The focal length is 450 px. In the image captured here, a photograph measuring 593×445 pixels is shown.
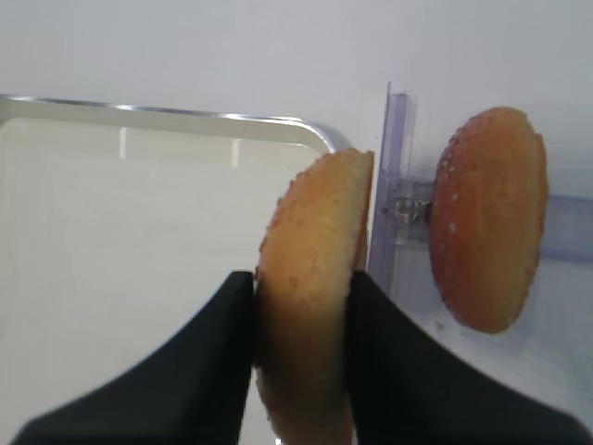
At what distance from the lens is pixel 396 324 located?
8.9cm

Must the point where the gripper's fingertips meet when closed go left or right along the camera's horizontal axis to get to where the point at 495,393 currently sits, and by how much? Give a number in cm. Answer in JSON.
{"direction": "right", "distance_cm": 2.8}

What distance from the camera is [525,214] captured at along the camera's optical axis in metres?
0.15

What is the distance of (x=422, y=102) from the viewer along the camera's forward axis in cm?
25.2

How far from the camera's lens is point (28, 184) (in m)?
0.31

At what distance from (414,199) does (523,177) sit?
0.10m

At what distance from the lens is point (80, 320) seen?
302 mm

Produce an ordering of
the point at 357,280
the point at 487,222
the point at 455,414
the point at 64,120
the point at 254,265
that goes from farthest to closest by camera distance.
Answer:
the point at 64,120 → the point at 254,265 → the point at 487,222 → the point at 357,280 → the point at 455,414

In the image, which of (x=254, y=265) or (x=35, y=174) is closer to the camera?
(x=254, y=265)

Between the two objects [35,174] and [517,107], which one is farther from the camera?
[35,174]

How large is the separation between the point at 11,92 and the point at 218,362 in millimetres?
317

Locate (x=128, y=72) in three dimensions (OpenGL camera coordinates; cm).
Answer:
(-11.0, 8.7, -29.2)

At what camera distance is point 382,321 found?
9.0 cm

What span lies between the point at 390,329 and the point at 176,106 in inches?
9.31

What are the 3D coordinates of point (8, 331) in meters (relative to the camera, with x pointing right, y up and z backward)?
(-0.200, -0.085, -0.315)

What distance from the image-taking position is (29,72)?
309 mm

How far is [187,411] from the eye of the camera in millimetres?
59

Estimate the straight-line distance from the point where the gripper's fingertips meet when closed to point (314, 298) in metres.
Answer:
0.02

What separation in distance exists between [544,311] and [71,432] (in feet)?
0.80

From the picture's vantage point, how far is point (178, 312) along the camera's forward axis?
28.6cm

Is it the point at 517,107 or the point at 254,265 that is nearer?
the point at 517,107

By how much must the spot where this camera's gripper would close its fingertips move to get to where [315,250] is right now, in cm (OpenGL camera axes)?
(0.4, 1.5, 1.7)

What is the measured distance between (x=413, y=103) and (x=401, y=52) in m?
0.03

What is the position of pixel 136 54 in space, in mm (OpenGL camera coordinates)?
(-104, 98, -291)

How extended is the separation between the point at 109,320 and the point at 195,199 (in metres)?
0.10

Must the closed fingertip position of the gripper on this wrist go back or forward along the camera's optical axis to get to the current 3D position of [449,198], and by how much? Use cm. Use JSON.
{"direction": "forward", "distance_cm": 5.0}

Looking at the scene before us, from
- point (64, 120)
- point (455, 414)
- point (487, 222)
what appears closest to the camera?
point (455, 414)
